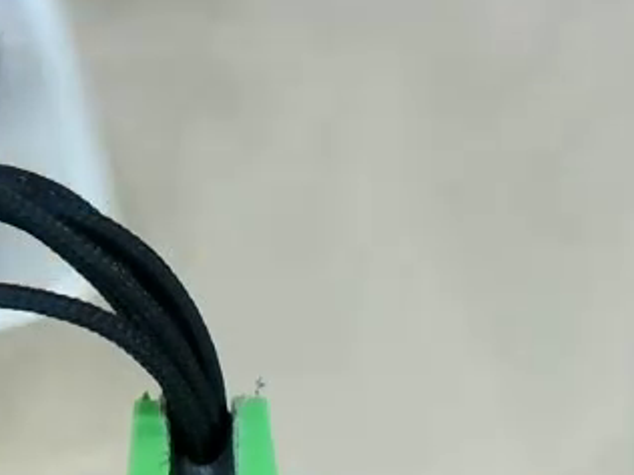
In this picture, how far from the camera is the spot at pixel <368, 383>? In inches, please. About 18.6 in
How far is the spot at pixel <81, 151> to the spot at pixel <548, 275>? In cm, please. About 33.7 cm
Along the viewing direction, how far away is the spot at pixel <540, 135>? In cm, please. About 51.9 cm
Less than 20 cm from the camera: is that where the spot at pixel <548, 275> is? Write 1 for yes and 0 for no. 0
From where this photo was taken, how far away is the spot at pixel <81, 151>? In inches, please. About 13.2 in
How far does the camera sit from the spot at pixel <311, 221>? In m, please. About 0.474 m
